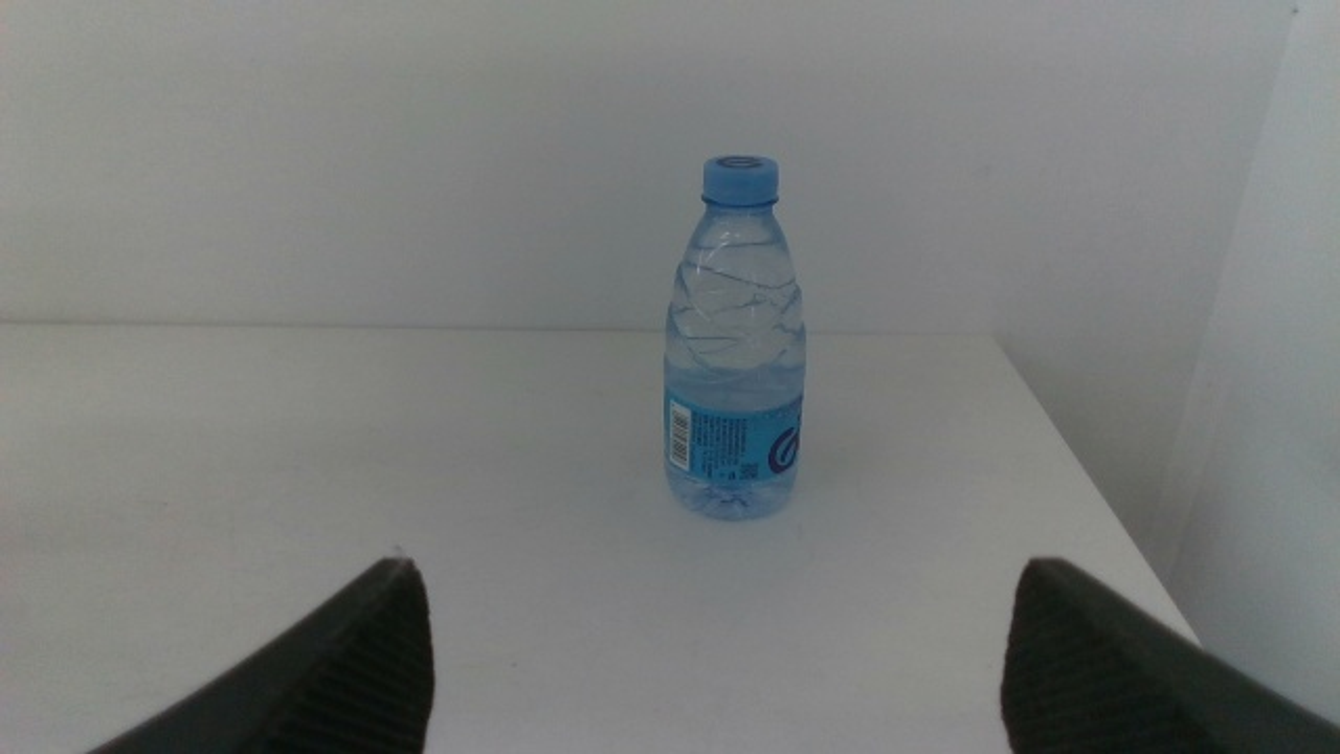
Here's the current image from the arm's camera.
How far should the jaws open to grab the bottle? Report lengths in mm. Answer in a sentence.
It measures about 62 mm.
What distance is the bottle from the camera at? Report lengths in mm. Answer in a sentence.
It's roughly 406 mm from the lens.
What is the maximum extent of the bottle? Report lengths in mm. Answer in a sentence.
I make the bottle about 166 mm.
